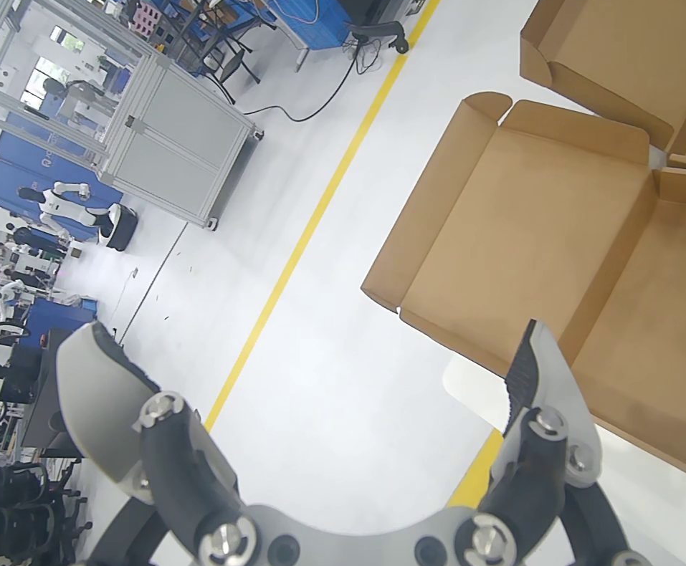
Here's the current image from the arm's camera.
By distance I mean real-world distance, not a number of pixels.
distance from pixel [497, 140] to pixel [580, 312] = 26 centimeters
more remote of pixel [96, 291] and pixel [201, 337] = Pixel [96, 291]
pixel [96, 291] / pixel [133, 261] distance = 117 centimeters
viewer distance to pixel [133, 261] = 418 centimeters
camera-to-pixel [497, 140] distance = 49 centimeters
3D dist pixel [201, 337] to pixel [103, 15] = 211 centimeters
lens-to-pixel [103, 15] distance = 209 centimeters
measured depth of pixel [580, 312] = 41 centimeters
